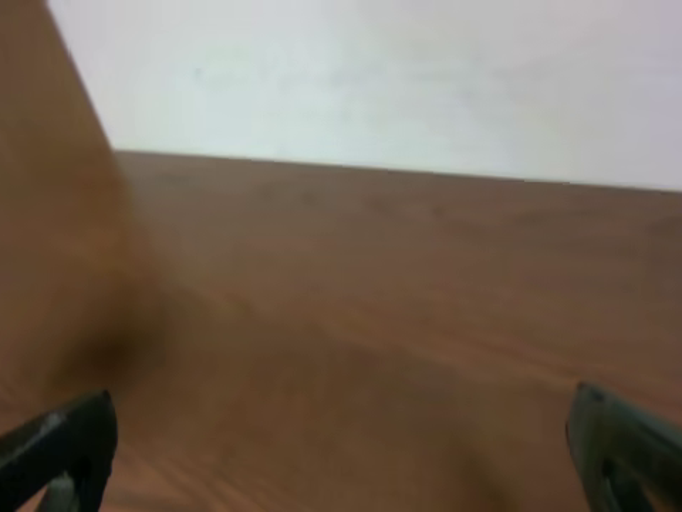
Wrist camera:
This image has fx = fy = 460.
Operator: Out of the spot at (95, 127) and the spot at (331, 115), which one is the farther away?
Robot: the spot at (95, 127)
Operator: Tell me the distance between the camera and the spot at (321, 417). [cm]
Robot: 36.7 cm
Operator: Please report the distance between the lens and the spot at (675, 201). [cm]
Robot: 52.2 cm
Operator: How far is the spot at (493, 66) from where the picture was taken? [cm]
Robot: 56.1 cm
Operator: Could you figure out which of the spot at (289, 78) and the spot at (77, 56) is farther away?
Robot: the spot at (77, 56)
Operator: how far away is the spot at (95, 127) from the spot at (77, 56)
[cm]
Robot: 15.1 cm
